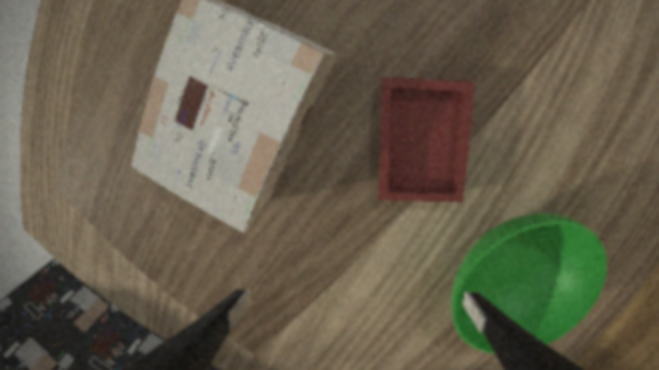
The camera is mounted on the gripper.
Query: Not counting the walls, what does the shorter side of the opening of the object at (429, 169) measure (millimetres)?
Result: 56
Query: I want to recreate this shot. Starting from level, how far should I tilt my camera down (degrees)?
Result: 67
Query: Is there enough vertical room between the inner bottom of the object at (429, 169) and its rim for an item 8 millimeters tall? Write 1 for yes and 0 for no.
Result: 1
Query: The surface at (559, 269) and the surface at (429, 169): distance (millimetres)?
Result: 178
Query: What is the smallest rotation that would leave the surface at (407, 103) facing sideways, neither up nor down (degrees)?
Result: 90
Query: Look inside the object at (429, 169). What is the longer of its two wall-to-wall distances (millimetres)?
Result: 84
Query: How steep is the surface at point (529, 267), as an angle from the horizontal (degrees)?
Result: 2
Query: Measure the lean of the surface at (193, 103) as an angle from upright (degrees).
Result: 90
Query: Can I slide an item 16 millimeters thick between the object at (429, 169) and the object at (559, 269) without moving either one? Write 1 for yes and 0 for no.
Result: 1
